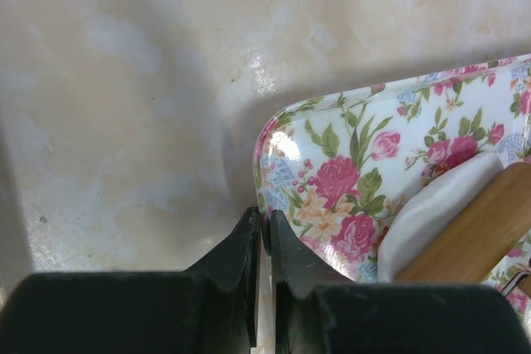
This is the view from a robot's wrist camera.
Select the object farther from the gripper's fingertips: the tray at (357, 145) or the dumpling wrapper. the dumpling wrapper
Does a move to the right take the gripper away from the wooden rolling pin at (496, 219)? (yes/no) no
vertically in the picture, does the wooden rolling pin go down or up to reach the tray at (357, 145)? up
